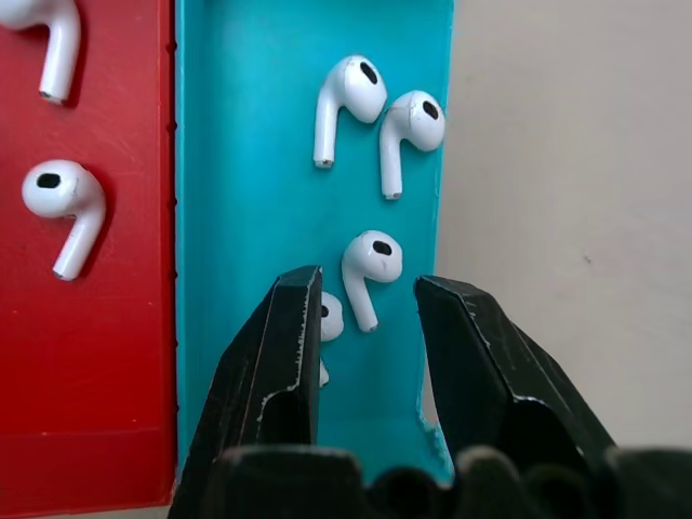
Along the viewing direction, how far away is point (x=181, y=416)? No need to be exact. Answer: 0.10 m
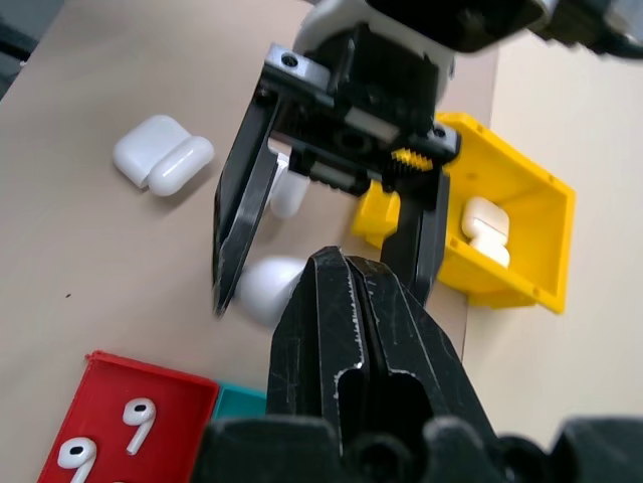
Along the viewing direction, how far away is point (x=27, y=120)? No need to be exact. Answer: 0.24 m
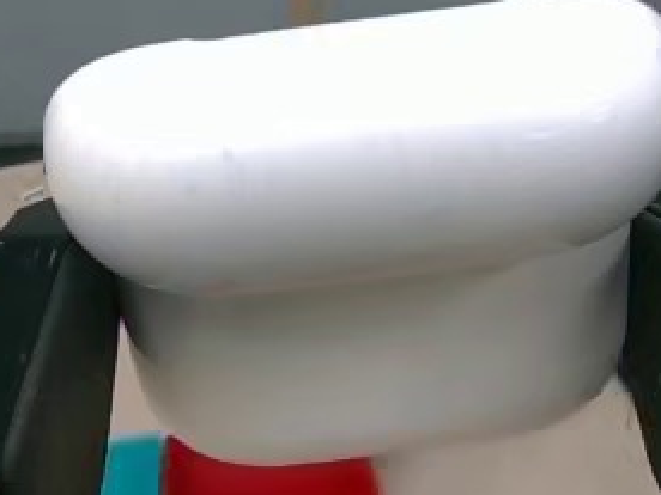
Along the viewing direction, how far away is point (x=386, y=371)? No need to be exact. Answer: 0.09 m
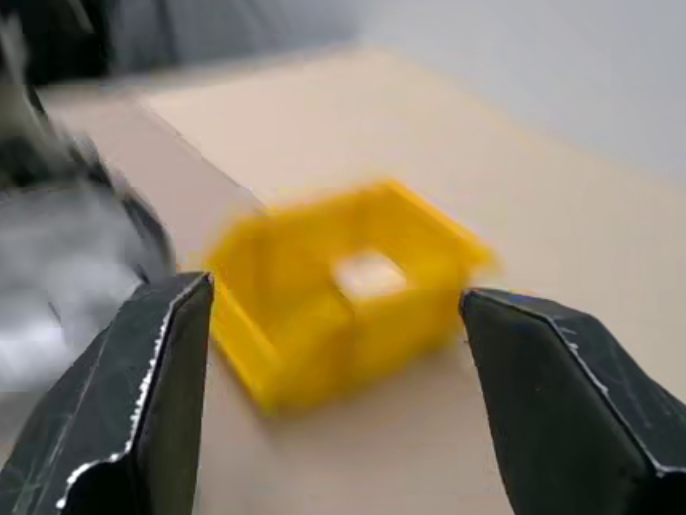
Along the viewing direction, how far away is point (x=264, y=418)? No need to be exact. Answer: 0.36 m
